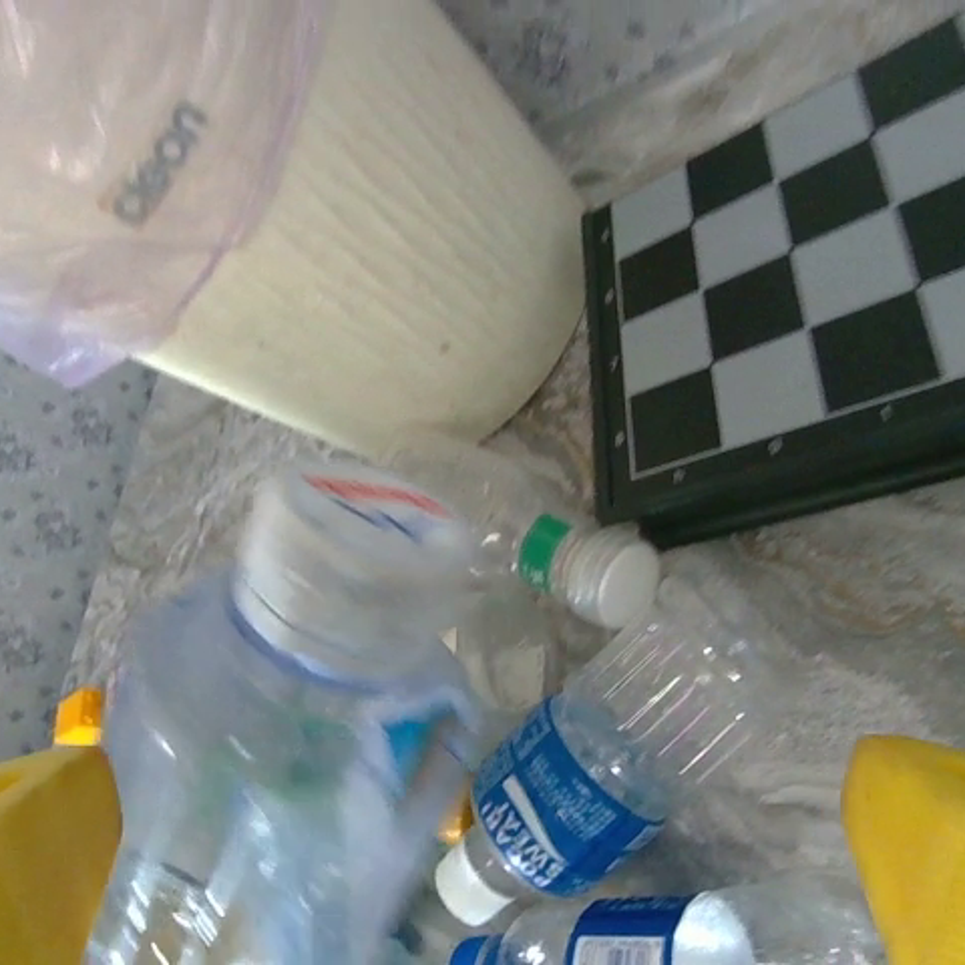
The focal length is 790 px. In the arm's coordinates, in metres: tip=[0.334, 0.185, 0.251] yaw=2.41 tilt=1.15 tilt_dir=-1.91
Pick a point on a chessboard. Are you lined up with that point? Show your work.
Chessboard: at (857, 306)
Where the gripper would land, going straight down: (924, 880)
Offset right in the image: about 0.035 m, after correcting for the viewing angle (in raw pixels, the point is left of the landing spot)
Offset up in the image: about 0.190 m
Image right, in the arm's axes = (cos(yaw), sin(yaw)) = (cos(2.41), sin(2.41)) = (-0.744, 0.668)
Image up, in the arm's axes = (-sin(yaw), cos(yaw)) = (-0.668, -0.744)
Move = offset right * image right + offset up * image up = 0.035 * (-0.744, 0.668) + 0.190 * (-0.668, -0.744) = (-0.153, -0.118) m
Goal = tip + move = (0.334, 0.185) + (-0.153, -0.118) = (0.181, 0.067) m
Length of the move = sqrt((-0.153)^2 + (-0.118)^2) = 0.193 m
Lined up (within 0.02 m)? 0.193 >= 0.02, so no
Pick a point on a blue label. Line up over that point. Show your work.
Blue label: at (553, 823)
Where the gripper would land, going straight down: (924, 880)
Offset right in the image: about -0.110 m
Offset up in the image: about 0.025 m
Image right, in the arm's axes = (cos(yaw), sin(yaw)) = (cos(2.41), sin(2.41)) = (-0.744, 0.668)
Image up, in the arm's axes = (-sin(yaw), cos(yaw)) = (-0.668, -0.744)
Move = offset right * image right + offset up * image up = -0.110 * (-0.744, 0.668) + 0.025 * (-0.668, -0.744) = (0.065, -0.092) m
Goal = tip + move = (0.334, 0.185) + (0.065, -0.092) = (0.399, 0.093) m
Length of the move = sqrt(0.065^2 + (-0.092)^2) = 0.113 m
Lined up already (within 0.02 m)? 0.113 >= 0.02, so no
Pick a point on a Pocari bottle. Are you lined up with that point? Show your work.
Pocari bottle: at (795, 919)
Where the gripper would land, going straight down: (924, 880)
Offset right in the image: about -0.054 m
Offset up in the image: about -0.006 m
Image right, in the arm's axes = (cos(yaw), sin(yaw)) = (cos(2.41), sin(2.41)) = (-0.744, 0.668)
Image up, in the arm's axes = (-sin(yaw), cos(yaw)) = (-0.668, -0.744)
Move = offset right * image right + offset up * image up = -0.054 * (-0.744, 0.668) + (-0.006) * (-0.668, -0.744) = (0.044, -0.032) m
Goal = tip + move = (0.334, 0.185) + (0.044, -0.032) = (0.378, 0.153) m
Length of the move = sqrt(0.044^2 + (-0.032)^2) = 0.054 m
Lined up (within 0.02 m)? 0.054 >= 0.02, so no
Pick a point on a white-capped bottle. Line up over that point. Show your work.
White-capped bottle: at (602, 571)
Where the gripper would land, going straight down: (924, 880)
Offset right in the image: about -0.084 m
Offset up in the image: about 0.118 m
Image right, in the arm's axes = (cos(yaw), sin(yaw)) = (cos(2.41), sin(2.41)) = (-0.744, 0.668)
Image up, in the arm's axes = (-sin(yaw), cos(yaw)) = (-0.668, -0.744)
Move = offset right * image right + offset up * image up = -0.084 * (-0.744, 0.668) + 0.118 * (-0.668, -0.744) = (-0.016, -0.144) m
Goal = tip + move = (0.334, 0.185) + (-0.016, -0.144) = (0.318, 0.041) m
Length of the move = sqrt((-0.016)^2 + (-0.144)^2) = 0.145 m
Lined up already (within 0.02 m)? 0.145 >= 0.02, so no
